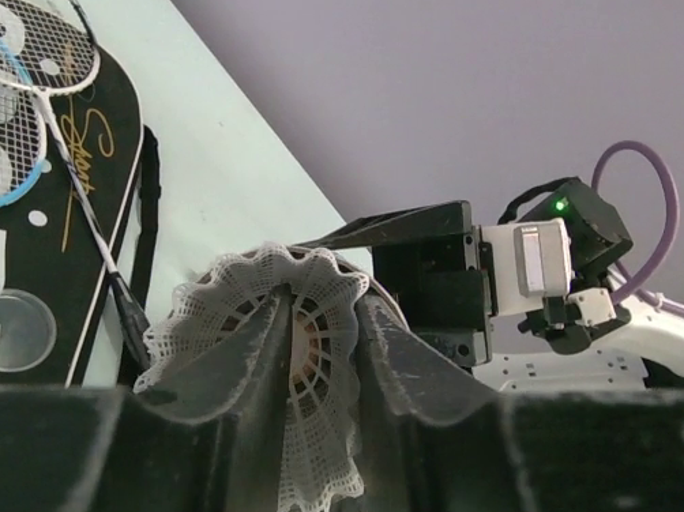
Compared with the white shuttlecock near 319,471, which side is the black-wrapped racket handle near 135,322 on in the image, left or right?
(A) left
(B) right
(A)
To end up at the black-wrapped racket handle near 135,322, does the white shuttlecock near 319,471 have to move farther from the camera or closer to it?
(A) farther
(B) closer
(A)
